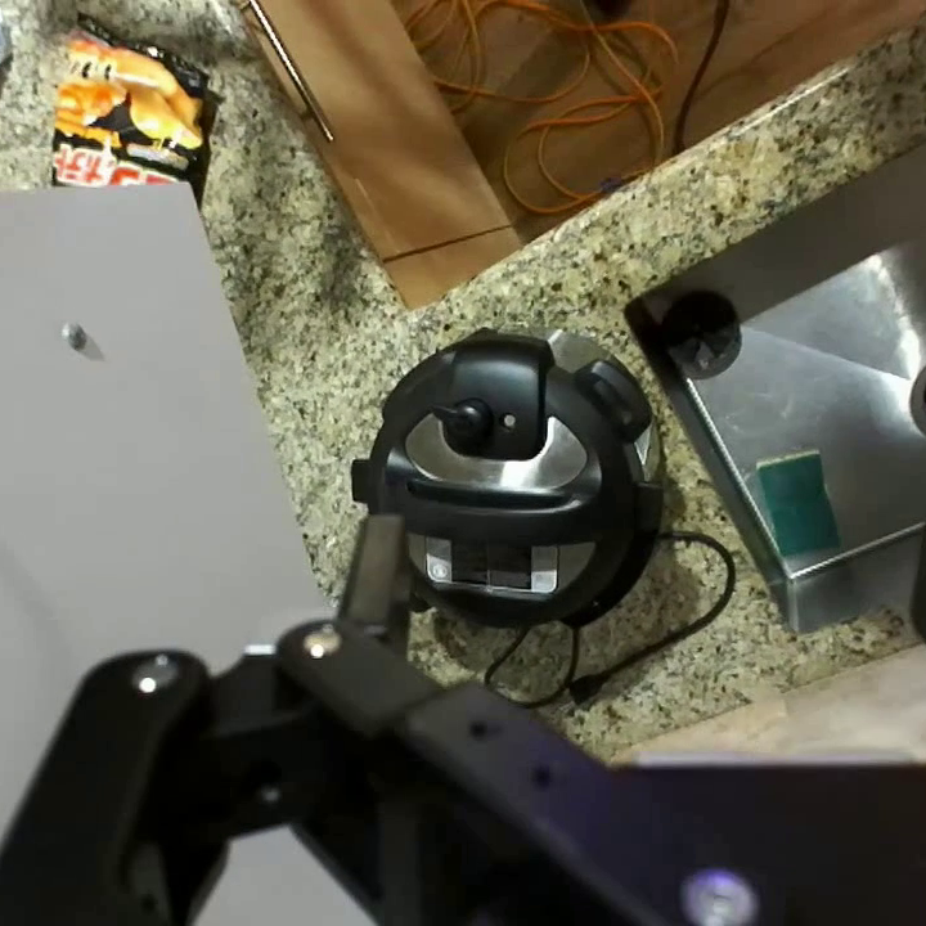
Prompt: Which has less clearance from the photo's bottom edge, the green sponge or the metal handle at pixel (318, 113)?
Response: The green sponge.

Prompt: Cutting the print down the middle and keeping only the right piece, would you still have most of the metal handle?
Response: No.

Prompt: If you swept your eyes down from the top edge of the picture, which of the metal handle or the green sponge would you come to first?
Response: The metal handle.

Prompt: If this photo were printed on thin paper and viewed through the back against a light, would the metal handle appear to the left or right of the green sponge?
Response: Right.

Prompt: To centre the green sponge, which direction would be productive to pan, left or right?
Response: Right.

